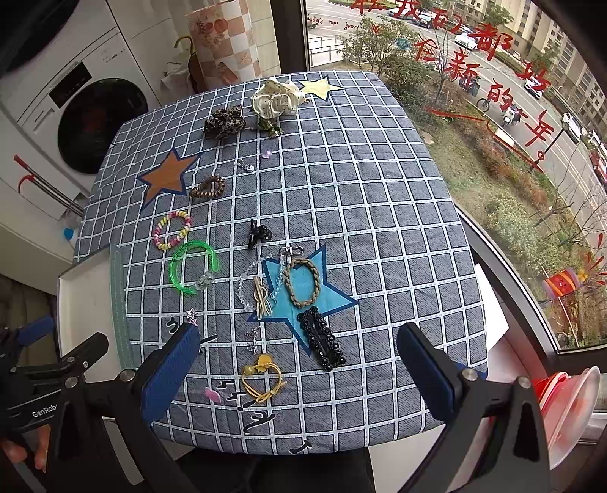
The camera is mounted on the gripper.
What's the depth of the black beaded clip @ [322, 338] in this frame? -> 26.8 cm, roughly.
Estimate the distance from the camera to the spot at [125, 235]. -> I'd say 34.9 cm.
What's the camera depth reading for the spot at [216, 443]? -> Approximately 23.0 cm.
